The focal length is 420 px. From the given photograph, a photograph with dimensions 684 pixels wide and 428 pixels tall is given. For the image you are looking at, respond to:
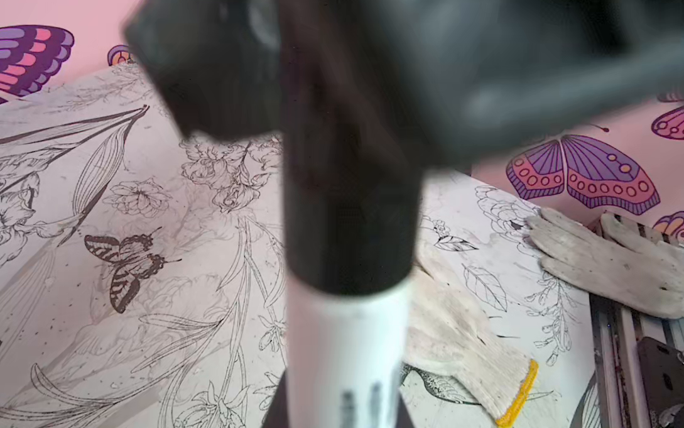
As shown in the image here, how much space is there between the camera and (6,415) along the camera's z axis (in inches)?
11.25

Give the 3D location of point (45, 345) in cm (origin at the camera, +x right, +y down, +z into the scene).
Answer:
(-21.5, 8.7, 32.1)

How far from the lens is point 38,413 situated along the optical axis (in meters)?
0.290

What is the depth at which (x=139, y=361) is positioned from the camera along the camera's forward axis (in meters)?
0.328

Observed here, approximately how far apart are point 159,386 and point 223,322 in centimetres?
6.3

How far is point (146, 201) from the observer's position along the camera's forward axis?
0.442m

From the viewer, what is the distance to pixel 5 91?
1.686ft

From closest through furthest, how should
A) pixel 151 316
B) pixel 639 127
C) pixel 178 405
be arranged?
pixel 178 405 < pixel 151 316 < pixel 639 127

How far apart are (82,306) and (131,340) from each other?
2.01 inches

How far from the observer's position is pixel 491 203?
22.24 inches

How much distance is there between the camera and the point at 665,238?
1.898 ft

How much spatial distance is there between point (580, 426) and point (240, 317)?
28.6 centimetres

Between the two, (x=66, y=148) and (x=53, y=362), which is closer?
(x=53, y=362)

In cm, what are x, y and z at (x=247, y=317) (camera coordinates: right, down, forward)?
(-8.0, 7.9, 37.2)

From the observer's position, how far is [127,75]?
24.17 inches

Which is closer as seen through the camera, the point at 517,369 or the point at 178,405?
the point at 178,405

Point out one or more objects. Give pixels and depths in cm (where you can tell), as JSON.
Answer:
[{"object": "white pen", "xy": [342, 390], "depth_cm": 5.5}, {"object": "black pen cap", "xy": [347, 226]}]

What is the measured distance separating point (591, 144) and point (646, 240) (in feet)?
0.434
